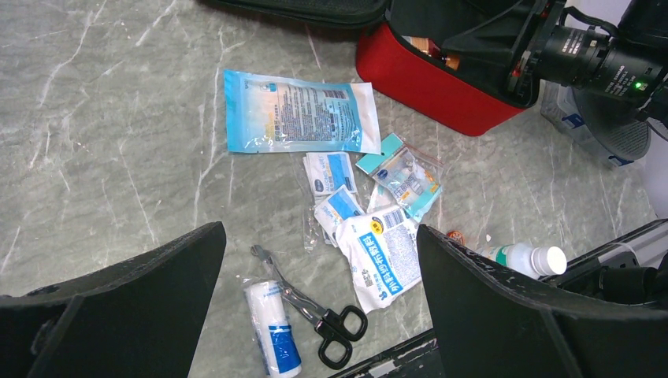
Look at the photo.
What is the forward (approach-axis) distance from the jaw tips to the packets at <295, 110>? 22 cm more.
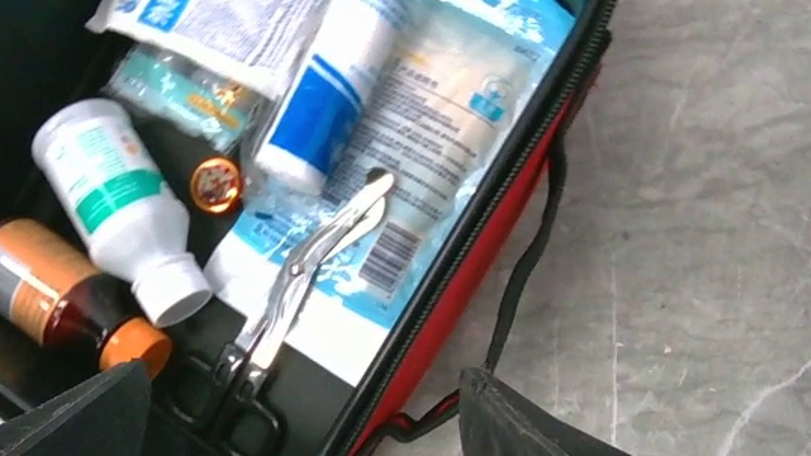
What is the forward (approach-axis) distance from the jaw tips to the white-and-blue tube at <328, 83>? 14 cm more.
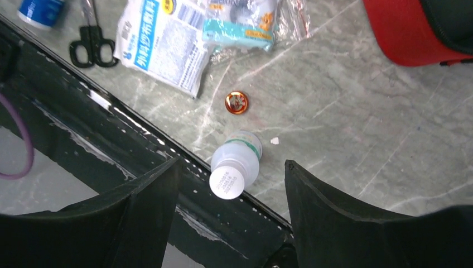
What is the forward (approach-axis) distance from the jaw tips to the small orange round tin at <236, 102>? 12 cm more.
